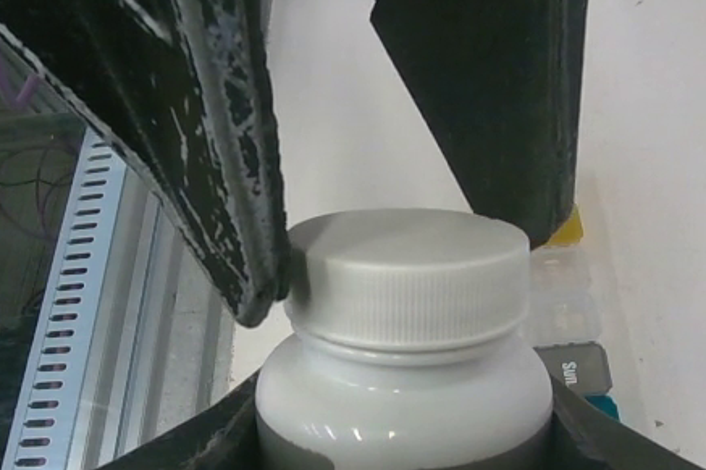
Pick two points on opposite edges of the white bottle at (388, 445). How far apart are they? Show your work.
Physical span: about 4.6 cm
Edges: (262, 445), (543, 445)
Apparent span = 543 - 262 = 281 px
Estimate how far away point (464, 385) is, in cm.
9.5
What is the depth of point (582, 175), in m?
0.391
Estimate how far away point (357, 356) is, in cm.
9.0
